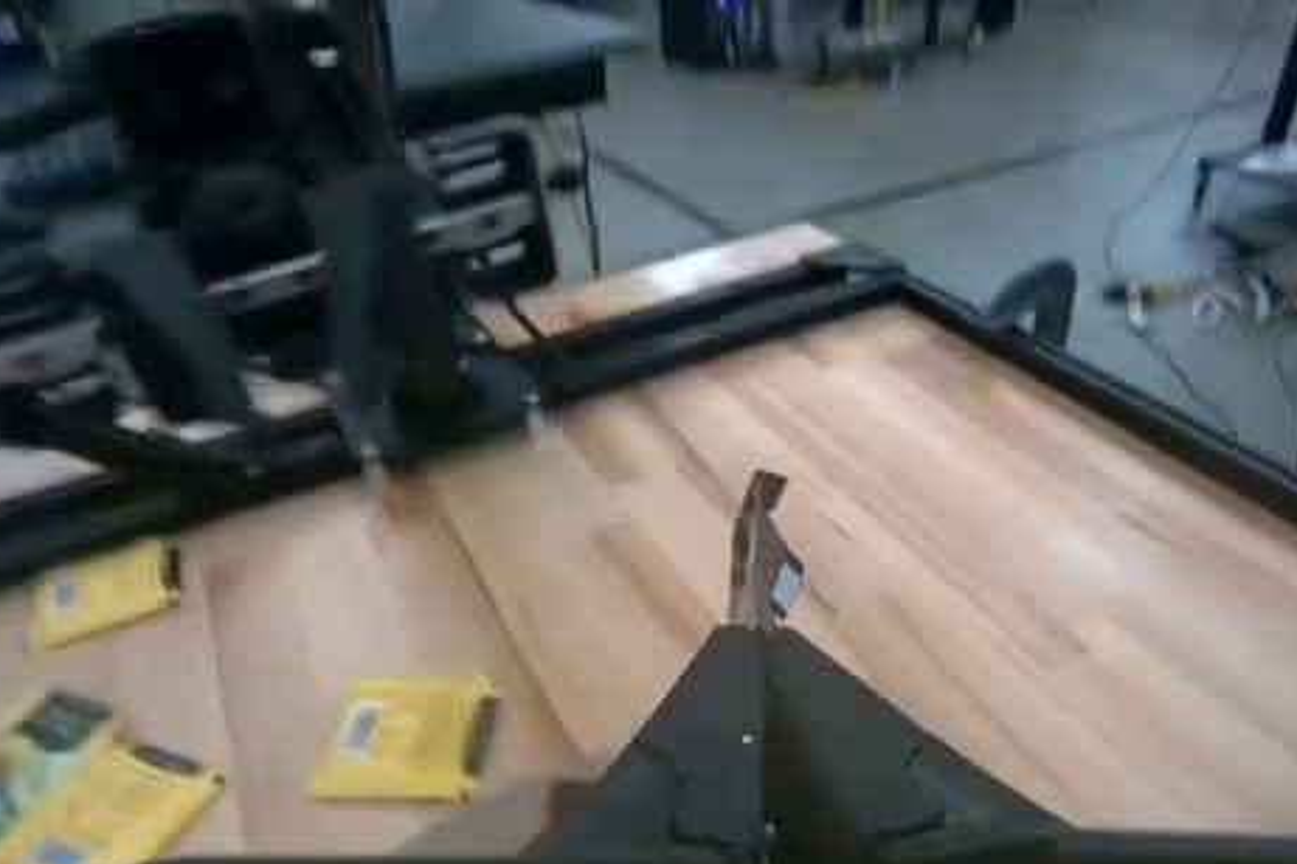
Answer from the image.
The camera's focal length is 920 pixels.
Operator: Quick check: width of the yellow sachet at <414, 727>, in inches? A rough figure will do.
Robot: 3
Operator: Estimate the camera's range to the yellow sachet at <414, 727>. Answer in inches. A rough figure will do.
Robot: 16
